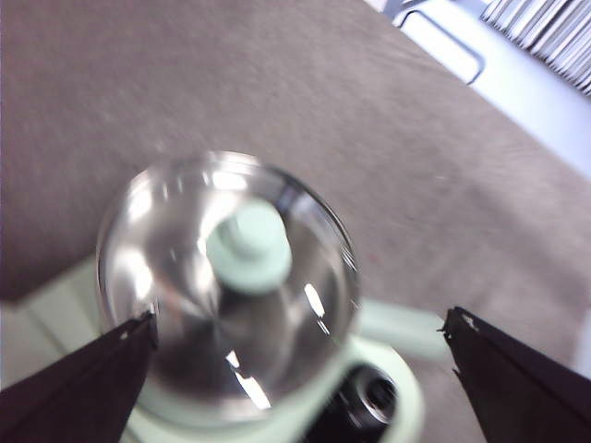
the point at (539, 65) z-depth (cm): 300
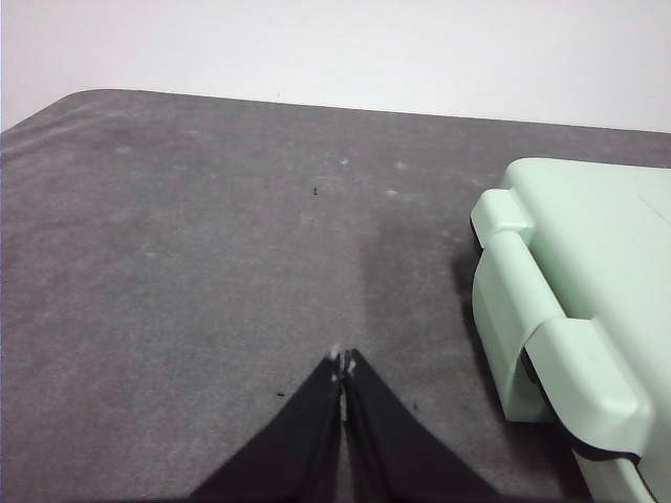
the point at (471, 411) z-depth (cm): 25
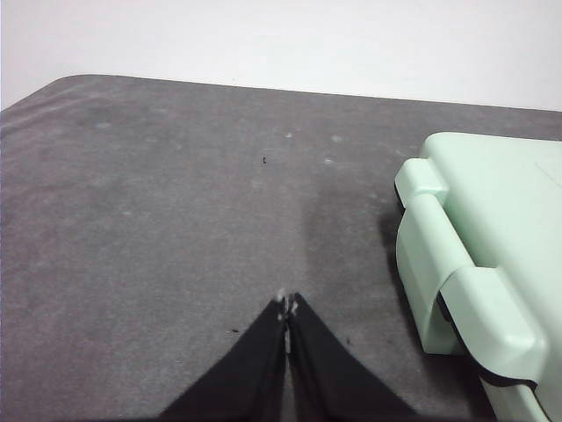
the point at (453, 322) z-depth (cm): 20
